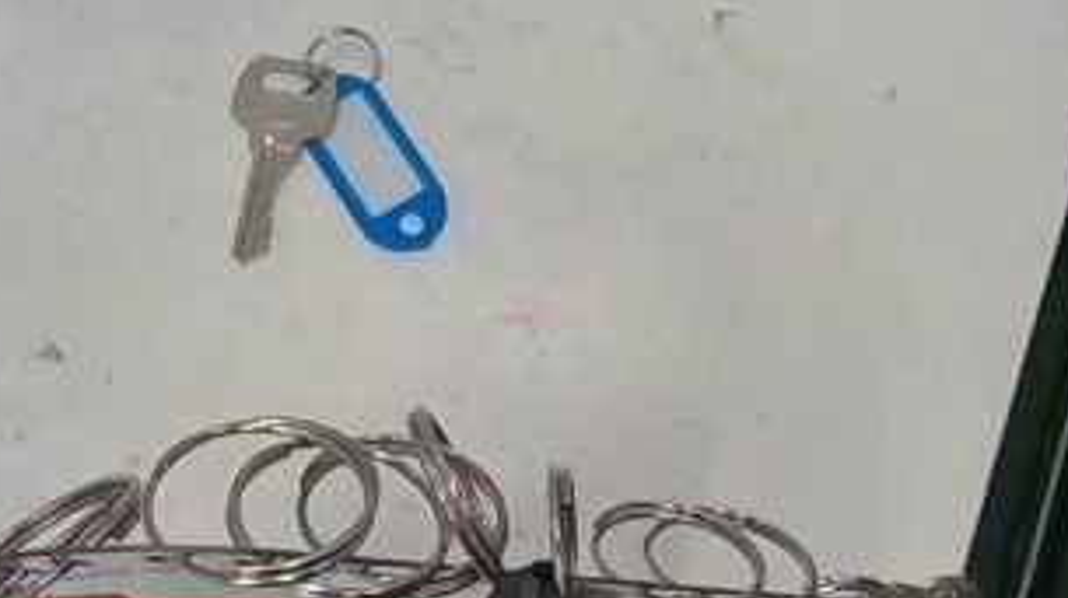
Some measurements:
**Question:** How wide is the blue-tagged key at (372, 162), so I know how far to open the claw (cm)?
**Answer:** 2.2 cm.

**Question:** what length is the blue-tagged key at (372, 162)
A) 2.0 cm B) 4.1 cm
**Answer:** B

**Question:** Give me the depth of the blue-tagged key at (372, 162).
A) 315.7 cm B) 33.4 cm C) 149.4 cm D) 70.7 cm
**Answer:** B

